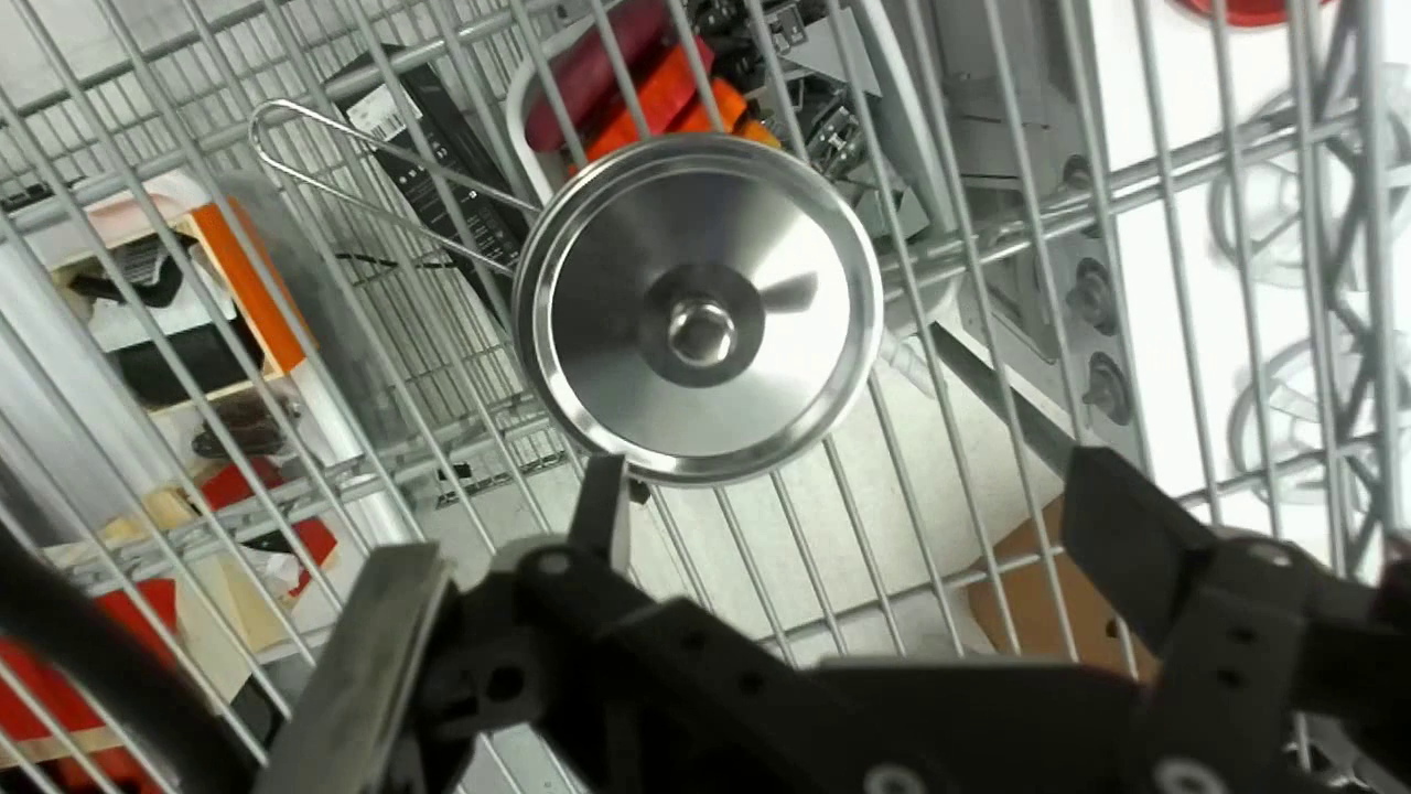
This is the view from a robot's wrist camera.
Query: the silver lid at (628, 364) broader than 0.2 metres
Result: no
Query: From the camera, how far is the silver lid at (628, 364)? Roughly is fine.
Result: 0.23 metres
